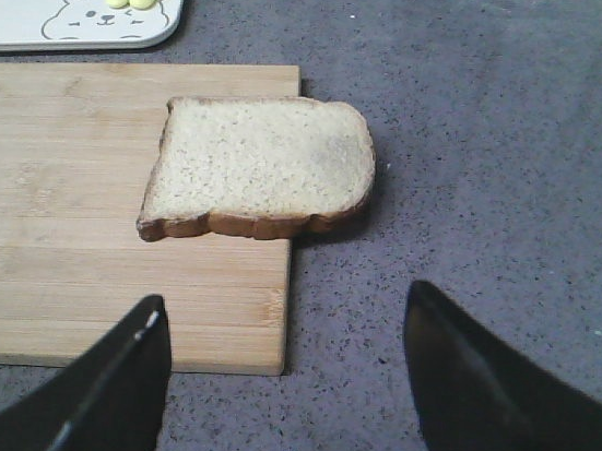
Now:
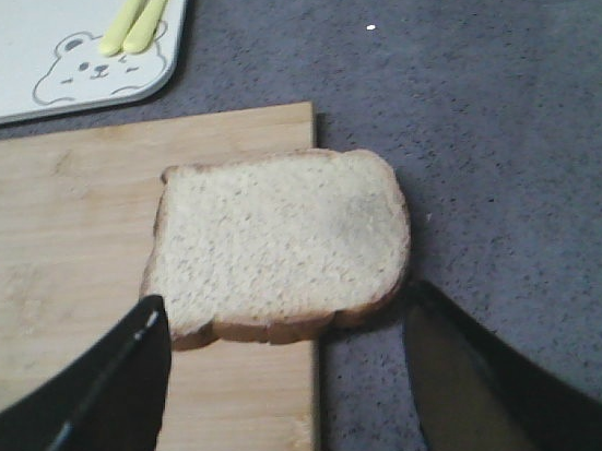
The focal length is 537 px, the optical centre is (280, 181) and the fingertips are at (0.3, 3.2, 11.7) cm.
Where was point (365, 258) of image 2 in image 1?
[338, 181]
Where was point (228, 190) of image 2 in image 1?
[227, 120]
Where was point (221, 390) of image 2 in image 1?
[210, 267]
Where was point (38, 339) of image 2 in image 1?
[49, 219]
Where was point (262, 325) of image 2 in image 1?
[251, 219]
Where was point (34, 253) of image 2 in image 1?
[45, 154]
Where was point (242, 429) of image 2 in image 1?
[226, 295]
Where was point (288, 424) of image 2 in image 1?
[265, 294]
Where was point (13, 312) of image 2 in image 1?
[25, 197]
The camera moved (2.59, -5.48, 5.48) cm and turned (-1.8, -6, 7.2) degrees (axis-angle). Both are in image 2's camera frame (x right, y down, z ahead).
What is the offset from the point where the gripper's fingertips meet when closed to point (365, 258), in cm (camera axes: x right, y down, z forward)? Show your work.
In image 1: (338, 181)
Lens distortion: small
Corrected for the turn = (338, 181) rotated by (1.8, 6, -7.2) degrees = (394, 153)
Disparity in y = 153 - 258 = -105 px
Pixels from centre = 153 - 181 = -28 px
Depth = (focal length * move down - pixels from centre * move ahead) / disparity = (537 * (-5.48) - (-28) * 5.48) / (-105) = (-2942.76 - (-153.44)) / (-105) = -2789.32 / (-105) = 26.6 cm
Right of the camera = (x - centre x) * depth / focal length = (365 - 280) * 26.6 / 537 = 4.2 cm
Down from the camera = (y - centre y) * depth / focal length = (258 - 181) * 26.6 / 537 = 3.8 cm
From the fingertips = (right, down, depth) - fingertips = (4.2, 3.8, 26.6) - (0.3, 3.2, 11.7) = (3.9, 0.6, 14.9) cm
Between the fingers? no
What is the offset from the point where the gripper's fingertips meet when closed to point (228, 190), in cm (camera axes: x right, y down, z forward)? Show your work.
In image 1: (227, 120)
Lens distortion: small
Corrected for the turn = (227, 120) rotated by (1.8, 6, -7.2) degrees = (275, 107)
Disparity in y = 107 - 190 = -83 px
Pixels from centre = 107 - 181 = -74 px
Depth = (focal length * move down - pixels from centre * move ahead) / disparity = (537 * (-5.48) - (-74) * 5.48) / (-83) = (-2942.76 - (-405.52)) / (-83) = -2537.24 / (-83) = 30.6 cm
Right of the camera = (x - centre x) * depth / focal length = (228 - 280) * 30.6 / 537 = -3.0 cm
Down from the camera = (y - centre y) * depth / focal length = (190 - 181) * 30.6 / 537 = 0.5 cm
From the fingertips = (right, down, depth) - fingertips = (-3.0, 0.5, 30.6) - (0.3, 3.2, 11.7) = (-3.3, -2.7, 18.9) cm
Between the fingers? no
